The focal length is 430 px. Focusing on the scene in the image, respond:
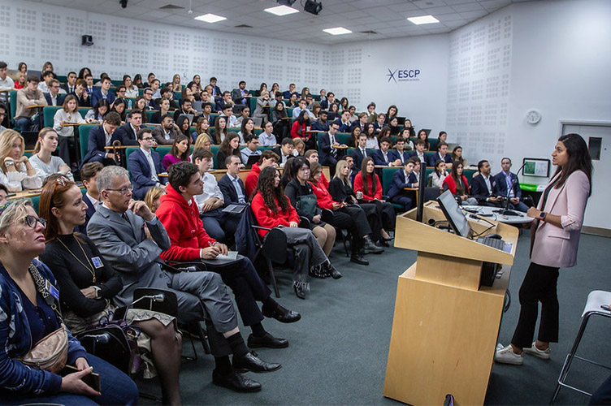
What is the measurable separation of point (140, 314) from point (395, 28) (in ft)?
38.2

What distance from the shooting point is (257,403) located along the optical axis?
7.68 ft

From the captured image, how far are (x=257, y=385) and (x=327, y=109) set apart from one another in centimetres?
1115

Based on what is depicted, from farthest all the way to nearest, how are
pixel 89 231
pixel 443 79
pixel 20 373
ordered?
pixel 443 79 > pixel 89 231 > pixel 20 373

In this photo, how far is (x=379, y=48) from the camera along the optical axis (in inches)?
538

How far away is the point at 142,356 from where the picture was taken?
216 centimetres

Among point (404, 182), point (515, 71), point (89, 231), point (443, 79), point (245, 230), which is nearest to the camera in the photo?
point (89, 231)

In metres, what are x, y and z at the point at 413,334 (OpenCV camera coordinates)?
(0.56, 0.69, 2.27)

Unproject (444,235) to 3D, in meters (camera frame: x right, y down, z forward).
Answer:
(0.68, 0.16, 2.13)

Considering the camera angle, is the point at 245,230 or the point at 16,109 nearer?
the point at 245,230

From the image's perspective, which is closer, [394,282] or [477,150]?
[394,282]

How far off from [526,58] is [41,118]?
889 cm

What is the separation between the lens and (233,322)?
2.53m

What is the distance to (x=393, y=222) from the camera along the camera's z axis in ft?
20.2

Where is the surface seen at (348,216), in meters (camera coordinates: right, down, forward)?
(0.52, 0.16, 5.24)

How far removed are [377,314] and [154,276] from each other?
72.8 inches

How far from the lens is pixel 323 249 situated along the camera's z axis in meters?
4.70

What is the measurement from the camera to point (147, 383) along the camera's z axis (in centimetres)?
247

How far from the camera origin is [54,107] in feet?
22.2

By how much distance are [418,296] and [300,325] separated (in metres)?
1.32

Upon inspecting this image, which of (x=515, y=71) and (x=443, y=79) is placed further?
(x=443, y=79)

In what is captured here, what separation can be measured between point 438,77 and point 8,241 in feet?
40.2

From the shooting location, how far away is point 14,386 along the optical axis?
1512mm
